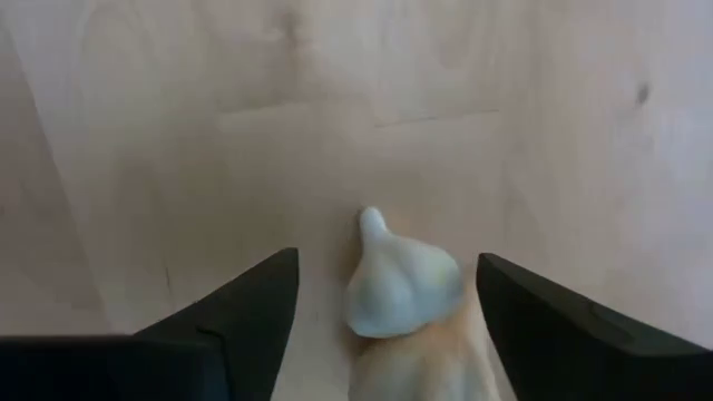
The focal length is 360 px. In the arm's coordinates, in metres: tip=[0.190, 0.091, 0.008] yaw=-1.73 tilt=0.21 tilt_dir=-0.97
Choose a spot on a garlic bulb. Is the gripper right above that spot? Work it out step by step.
Garlic bulb: at (398, 286)
Going straight down, the gripper lands at: (392, 264)
Gap right in the image ~ -0.001 m
Gap up in the image ~ -0.002 m
Image right, in the arm's axes = (cos(yaw), sin(yaw)) = (cos(-1.73), sin(-1.73)) = (-0.159, -0.987)
Image up, in the arm's axes = (-sin(yaw), cos(yaw)) = (0.987, -0.159)
Move = gap right * image right + gap up * image up = -0.001 * (-0.159, -0.987) + (-0.002) * (0.987, -0.159) = (-0.002, 0.001) m
Target = tip + move = (0.190, 0.091) + (-0.002, 0.001) = (0.188, 0.092) m
Length of the move = sqrt((-0.002)**2 + 0.001**2) = 0.002 m
Lined up (within 0.02 m)? 0.002 < 0.02, so yes
